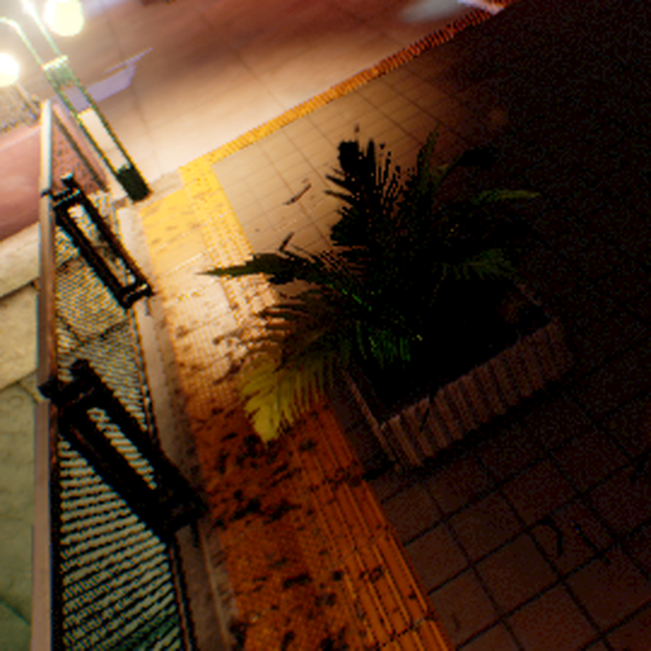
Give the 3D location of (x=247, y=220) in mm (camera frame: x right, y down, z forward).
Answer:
(-654, -955, 6828)

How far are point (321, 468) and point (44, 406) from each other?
1.45 meters

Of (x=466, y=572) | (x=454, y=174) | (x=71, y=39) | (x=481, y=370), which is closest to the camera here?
(x=466, y=572)

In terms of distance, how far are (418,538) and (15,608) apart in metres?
8.89

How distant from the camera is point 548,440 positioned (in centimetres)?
383

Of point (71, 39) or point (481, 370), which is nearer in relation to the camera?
point (481, 370)

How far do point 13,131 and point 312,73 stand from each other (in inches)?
128

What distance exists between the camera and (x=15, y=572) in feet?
35.1

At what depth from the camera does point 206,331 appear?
228 inches

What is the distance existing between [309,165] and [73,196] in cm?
221

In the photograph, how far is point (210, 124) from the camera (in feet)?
29.3

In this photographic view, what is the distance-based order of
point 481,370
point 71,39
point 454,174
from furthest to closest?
1. point 71,39
2. point 454,174
3. point 481,370

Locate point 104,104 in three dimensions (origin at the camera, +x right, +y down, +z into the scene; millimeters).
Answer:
(-3096, -3213, 11168)

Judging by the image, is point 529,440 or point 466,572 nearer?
point 466,572

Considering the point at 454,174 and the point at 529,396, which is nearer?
the point at 529,396

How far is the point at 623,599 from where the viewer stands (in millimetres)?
3135

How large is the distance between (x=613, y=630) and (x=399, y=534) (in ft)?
3.62

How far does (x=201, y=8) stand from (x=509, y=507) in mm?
12056

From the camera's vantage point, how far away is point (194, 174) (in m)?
8.00

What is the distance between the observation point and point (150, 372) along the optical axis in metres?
5.89

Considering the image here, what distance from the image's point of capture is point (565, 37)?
697cm

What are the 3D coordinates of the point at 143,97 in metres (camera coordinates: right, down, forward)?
(-2.46, -3.20, 10.72)

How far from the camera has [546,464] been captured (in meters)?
3.74
